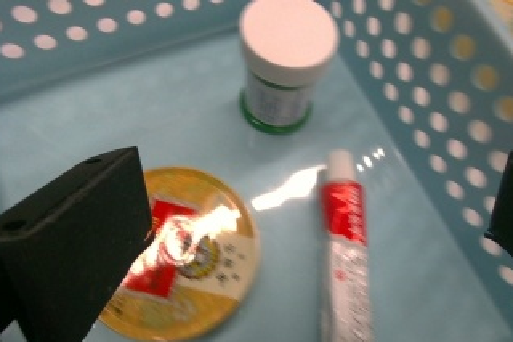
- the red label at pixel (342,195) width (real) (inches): 0.7
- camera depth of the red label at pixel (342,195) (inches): 6.3
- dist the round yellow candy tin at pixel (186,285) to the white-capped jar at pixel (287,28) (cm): 11.2
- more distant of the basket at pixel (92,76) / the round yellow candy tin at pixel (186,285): basket
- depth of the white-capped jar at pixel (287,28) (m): 0.144
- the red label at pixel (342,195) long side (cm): 2.4
